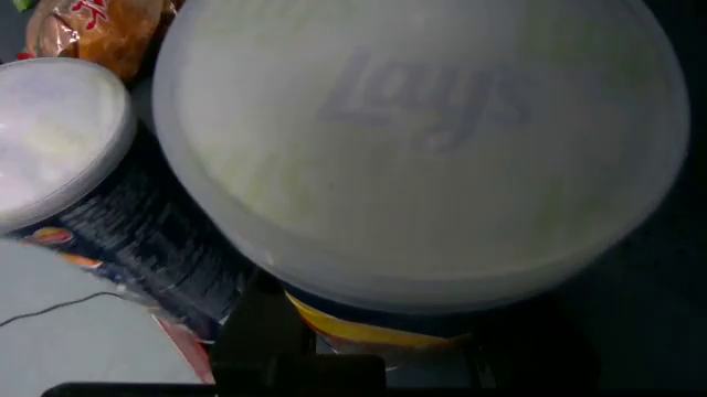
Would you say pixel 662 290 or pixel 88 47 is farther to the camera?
pixel 88 47

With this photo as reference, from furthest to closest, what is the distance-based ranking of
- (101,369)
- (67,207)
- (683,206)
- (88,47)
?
(101,369) → (88,47) → (683,206) → (67,207)

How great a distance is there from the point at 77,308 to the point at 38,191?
1.430 m

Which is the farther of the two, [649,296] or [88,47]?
[88,47]

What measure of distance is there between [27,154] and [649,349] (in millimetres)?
381

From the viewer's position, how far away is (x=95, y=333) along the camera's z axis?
116.2 centimetres

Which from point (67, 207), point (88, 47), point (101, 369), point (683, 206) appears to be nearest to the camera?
point (67, 207)

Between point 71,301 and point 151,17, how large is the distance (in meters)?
1.225

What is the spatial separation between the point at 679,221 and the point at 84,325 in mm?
1482

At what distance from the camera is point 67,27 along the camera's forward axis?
363 millimetres

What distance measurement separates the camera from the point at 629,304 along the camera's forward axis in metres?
0.291

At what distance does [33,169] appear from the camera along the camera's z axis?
0.096 metres

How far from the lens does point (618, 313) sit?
288 millimetres

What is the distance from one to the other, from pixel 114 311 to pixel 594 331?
1349mm

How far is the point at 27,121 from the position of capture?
10.5cm

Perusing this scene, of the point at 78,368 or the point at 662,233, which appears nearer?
the point at 662,233

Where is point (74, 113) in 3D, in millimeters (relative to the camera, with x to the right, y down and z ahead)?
(-80, -25, 105)

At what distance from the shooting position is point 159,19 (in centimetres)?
38.2

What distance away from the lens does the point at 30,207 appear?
0.298 ft

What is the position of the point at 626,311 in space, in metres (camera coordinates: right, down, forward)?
(0.219, 0.089, 0.288)

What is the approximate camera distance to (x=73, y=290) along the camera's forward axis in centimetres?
122.6

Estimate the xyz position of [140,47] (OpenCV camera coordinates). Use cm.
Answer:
(-22.9, -16.6, 39.4)
